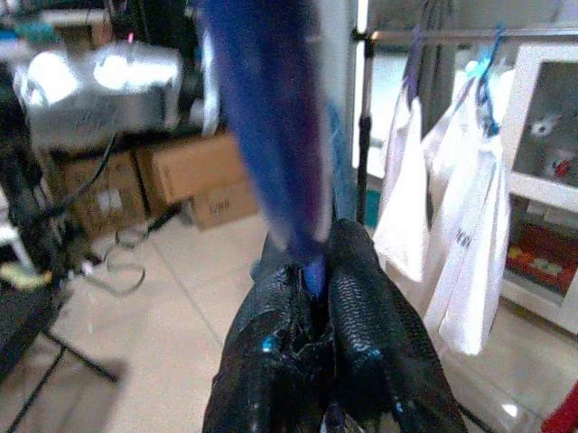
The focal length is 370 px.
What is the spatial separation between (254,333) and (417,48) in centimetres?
70.2

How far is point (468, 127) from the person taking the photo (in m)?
0.580

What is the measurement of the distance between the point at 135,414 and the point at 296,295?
3.610ft

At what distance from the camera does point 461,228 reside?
21.57 inches

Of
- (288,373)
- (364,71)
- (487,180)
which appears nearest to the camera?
(288,373)

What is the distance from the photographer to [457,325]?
54.8 centimetres

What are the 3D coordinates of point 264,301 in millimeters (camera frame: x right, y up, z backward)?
(-5, -16, -65)

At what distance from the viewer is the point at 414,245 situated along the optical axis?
604 mm

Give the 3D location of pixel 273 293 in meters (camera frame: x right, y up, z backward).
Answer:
(-0.003, -0.015, -0.066)

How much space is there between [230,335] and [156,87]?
0.256 meters

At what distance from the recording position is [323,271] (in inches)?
2.85

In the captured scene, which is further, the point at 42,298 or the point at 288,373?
the point at 42,298

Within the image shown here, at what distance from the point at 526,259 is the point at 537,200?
8.63 inches

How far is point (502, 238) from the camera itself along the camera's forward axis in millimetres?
491

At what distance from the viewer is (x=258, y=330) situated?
0.198 ft

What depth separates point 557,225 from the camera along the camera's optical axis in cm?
99.8

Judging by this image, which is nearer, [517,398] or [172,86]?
[172,86]

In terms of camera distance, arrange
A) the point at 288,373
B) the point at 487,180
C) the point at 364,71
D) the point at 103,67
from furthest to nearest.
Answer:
the point at 364,71, the point at 487,180, the point at 103,67, the point at 288,373

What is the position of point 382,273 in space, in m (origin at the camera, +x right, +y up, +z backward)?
(0.018, -0.012, -0.071)

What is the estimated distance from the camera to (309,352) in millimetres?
61

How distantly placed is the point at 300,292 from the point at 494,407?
1093 mm

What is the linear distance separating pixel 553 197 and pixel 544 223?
0.355 feet

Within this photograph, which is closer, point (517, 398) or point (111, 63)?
point (111, 63)
